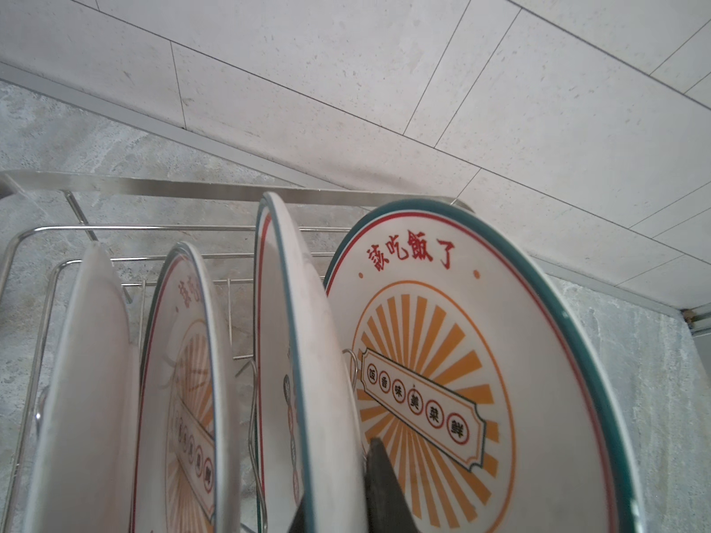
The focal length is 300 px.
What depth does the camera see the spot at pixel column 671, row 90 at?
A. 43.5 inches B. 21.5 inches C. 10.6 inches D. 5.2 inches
C. 10.6 inches
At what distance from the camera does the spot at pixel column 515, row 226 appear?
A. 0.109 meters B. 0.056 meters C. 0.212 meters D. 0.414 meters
D. 0.414 meters
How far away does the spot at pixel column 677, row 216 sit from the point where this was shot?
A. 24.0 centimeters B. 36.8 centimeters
B. 36.8 centimeters
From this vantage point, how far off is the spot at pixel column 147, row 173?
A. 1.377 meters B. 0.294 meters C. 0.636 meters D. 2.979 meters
B. 0.294 meters
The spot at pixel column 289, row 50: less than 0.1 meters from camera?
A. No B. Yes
A. No
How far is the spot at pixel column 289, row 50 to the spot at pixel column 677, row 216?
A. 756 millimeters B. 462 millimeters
B. 462 millimeters
